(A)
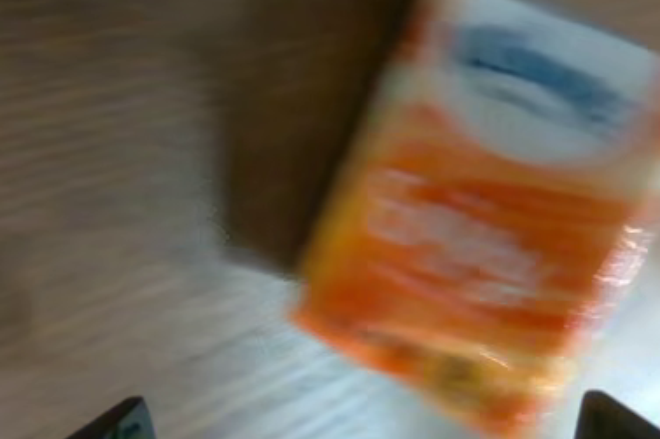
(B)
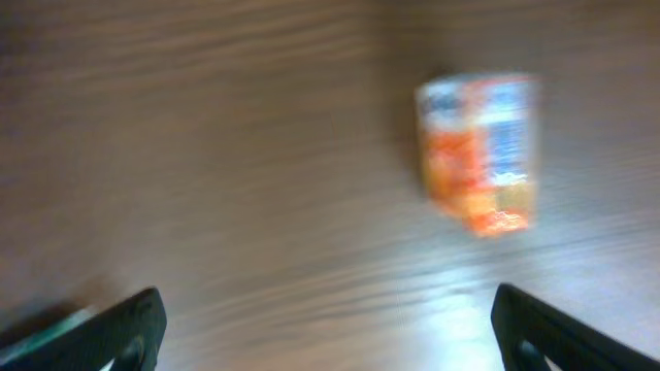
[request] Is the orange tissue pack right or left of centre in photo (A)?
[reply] Right
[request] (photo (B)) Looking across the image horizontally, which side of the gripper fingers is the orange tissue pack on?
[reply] Right
